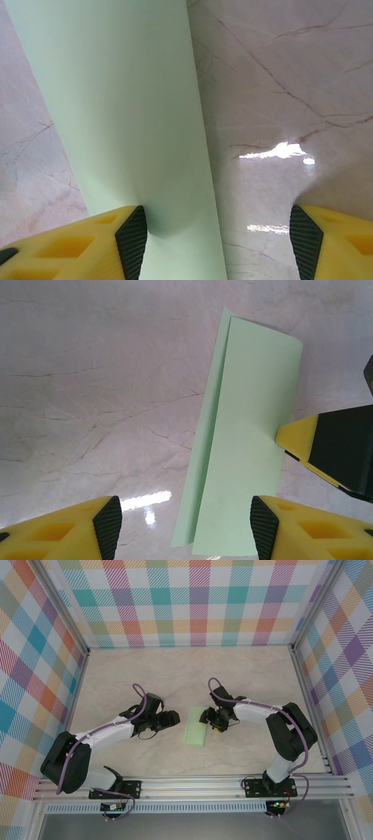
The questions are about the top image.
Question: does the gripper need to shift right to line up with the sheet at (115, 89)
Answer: No

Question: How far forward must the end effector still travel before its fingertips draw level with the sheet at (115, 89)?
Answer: Around 0.026 meters

